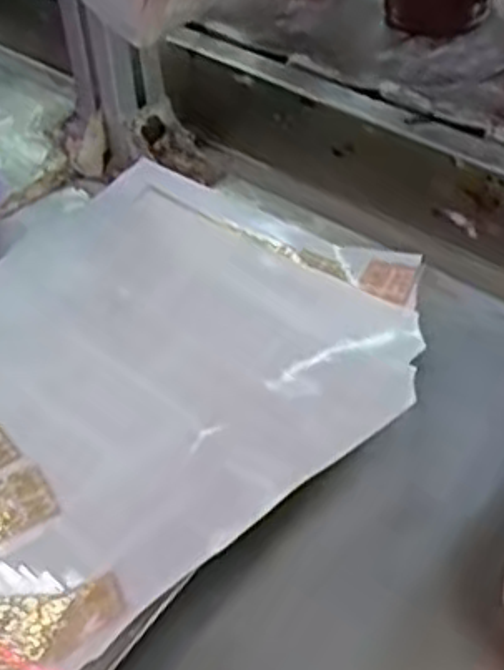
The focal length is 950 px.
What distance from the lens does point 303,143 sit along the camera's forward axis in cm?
62.6

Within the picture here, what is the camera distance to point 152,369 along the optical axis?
1.558 feet

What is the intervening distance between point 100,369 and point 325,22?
350mm

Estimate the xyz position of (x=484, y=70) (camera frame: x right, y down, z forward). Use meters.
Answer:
(0.153, -0.175, 0.634)

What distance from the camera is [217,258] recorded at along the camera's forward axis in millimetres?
520

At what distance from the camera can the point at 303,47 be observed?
2.151 ft

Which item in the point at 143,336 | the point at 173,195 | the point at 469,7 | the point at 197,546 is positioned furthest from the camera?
the point at 469,7

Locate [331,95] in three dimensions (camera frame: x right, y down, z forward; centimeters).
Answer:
(5.0, -15.0, 59.8)

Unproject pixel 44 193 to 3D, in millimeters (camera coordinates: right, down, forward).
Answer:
(-130, -88, 590)

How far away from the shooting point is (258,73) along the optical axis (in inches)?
24.27

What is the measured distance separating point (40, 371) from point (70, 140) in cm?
20.2

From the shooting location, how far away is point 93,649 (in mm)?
345

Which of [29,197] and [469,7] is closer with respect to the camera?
[29,197]

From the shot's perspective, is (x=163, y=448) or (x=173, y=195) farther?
(x=173, y=195)

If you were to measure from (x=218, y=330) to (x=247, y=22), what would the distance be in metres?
0.289

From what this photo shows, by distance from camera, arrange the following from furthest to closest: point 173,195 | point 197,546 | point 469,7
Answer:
point 469,7
point 173,195
point 197,546

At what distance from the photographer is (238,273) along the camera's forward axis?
51.1 cm

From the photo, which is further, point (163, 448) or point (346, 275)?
point (346, 275)

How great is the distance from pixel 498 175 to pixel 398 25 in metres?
0.202

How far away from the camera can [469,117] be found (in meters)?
0.584

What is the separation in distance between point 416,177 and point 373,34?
5.98 inches

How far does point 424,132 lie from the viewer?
560mm
